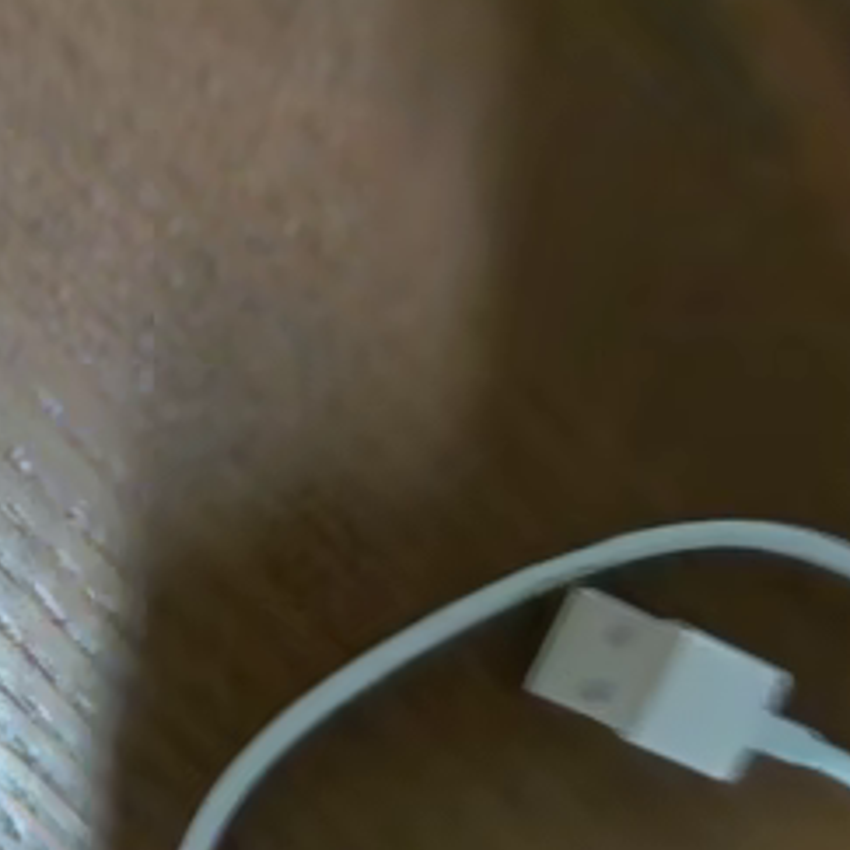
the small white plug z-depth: 12.2 cm.
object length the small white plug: 2.6 cm.
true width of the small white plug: 1.3 cm.
